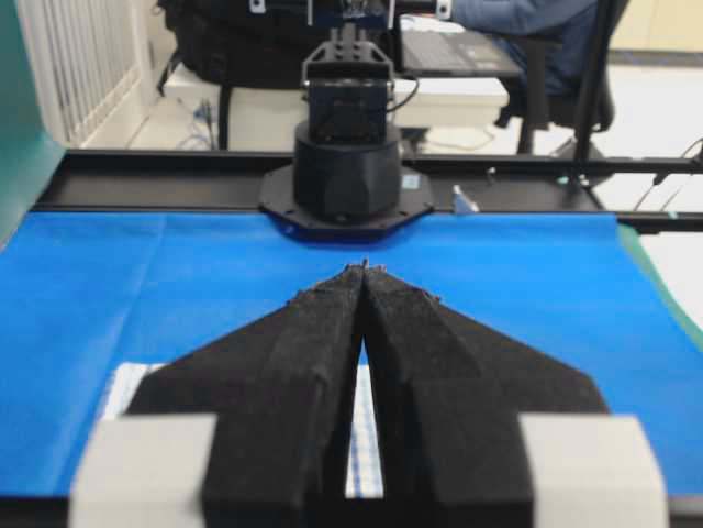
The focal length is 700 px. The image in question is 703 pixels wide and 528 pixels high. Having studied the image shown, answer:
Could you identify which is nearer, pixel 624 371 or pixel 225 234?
pixel 624 371

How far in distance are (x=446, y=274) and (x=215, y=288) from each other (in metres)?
0.24

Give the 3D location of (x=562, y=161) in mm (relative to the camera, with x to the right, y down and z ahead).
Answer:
(307, -135, 959)

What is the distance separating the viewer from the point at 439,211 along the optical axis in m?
0.86

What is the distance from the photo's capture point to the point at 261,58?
154.2cm

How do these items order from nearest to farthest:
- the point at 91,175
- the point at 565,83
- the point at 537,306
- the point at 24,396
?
1. the point at 24,396
2. the point at 537,306
3. the point at 91,175
4. the point at 565,83

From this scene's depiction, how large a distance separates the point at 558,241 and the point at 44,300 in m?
0.56

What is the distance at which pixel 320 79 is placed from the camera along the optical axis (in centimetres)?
71.9

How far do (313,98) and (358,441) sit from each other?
1.208 ft

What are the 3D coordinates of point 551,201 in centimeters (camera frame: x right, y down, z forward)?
(27.3, -7.4, 89.5)

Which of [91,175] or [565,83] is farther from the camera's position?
[565,83]

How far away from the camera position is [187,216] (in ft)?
2.69

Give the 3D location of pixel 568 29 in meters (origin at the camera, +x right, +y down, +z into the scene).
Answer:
(0.586, -0.588, 1.779)

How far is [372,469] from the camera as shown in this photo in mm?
490

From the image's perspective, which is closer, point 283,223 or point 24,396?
point 24,396

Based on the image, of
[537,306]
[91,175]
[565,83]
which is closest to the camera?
[537,306]

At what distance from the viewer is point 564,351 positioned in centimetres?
62.7

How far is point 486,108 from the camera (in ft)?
5.36

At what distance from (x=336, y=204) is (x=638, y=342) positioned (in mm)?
338

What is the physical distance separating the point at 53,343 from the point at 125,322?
6.6cm

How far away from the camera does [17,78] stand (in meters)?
0.83

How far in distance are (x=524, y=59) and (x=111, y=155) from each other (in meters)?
1.22

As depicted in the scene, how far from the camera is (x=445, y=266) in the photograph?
0.75 meters
